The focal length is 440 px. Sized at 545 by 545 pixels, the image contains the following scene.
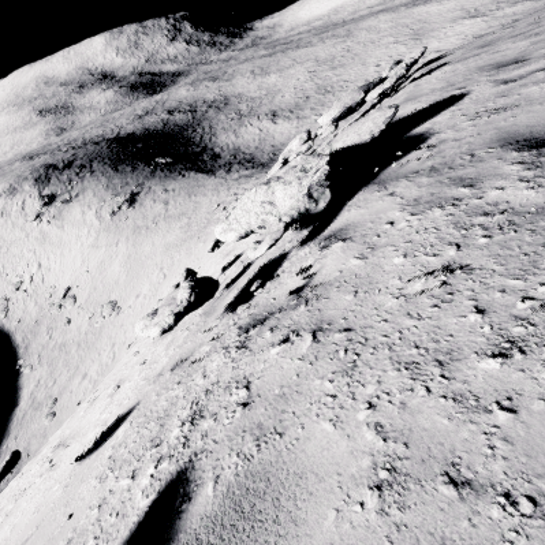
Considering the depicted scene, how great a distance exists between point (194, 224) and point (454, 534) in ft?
145

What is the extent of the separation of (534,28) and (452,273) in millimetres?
8839

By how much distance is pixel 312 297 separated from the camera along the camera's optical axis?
324 centimetres

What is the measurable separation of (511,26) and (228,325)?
40.6 feet

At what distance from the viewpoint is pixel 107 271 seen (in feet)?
162

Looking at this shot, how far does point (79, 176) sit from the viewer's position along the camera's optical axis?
206 ft

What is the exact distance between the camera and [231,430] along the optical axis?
2507 mm

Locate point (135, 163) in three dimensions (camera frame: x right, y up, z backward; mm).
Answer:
(-21139, 16971, -65063)

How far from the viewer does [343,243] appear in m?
3.80

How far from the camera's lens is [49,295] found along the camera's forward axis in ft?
170

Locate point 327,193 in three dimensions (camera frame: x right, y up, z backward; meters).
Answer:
(0.59, 0.88, -4.73)

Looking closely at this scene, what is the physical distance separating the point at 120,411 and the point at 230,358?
2.35 meters

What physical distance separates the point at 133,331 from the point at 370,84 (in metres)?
30.1

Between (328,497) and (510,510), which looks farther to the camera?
(328,497)

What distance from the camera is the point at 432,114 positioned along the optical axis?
20.8 ft

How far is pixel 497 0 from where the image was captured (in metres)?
68.3

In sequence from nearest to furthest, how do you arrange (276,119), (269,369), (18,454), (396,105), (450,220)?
(269,369) → (450,220) → (18,454) → (396,105) → (276,119)

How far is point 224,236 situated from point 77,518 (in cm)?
380

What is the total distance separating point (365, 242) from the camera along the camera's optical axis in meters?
3.63

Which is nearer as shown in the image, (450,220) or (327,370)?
(327,370)

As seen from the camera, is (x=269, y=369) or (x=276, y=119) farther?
(x=276, y=119)

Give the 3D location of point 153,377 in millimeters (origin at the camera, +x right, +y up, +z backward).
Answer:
(-1442, -1240, -5381)

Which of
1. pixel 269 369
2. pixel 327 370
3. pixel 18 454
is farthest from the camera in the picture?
pixel 18 454
